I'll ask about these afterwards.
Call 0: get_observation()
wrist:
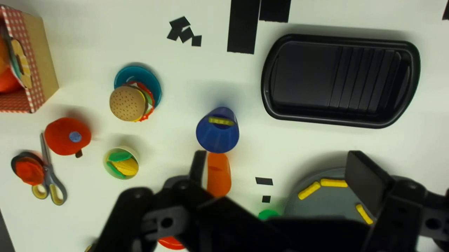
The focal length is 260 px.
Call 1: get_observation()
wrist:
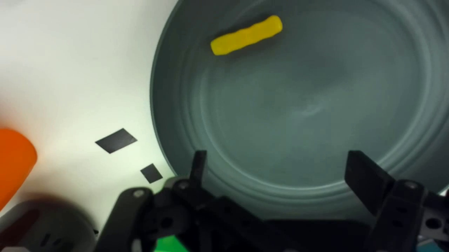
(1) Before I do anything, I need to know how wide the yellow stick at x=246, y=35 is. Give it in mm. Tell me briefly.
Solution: The width of the yellow stick at x=246, y=35 is 12 millimetres.
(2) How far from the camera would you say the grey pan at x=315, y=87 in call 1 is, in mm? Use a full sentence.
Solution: In camera coordinates, the grey pan at x=315, y=87 in call 1 has a depth of 215 millimetres.
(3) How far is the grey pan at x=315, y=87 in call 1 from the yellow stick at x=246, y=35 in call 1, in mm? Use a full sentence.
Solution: Measured in 3D, the distance from the grey pan at x=315, y=87 in call 1 to the yellow stick at x=246, y=35 in call 1 is 73 millimetres.
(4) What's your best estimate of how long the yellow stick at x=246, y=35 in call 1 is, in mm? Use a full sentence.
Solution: The longest side of the yellow stick at x=246, y=35 in call 1 is approximately 54 millimetres.
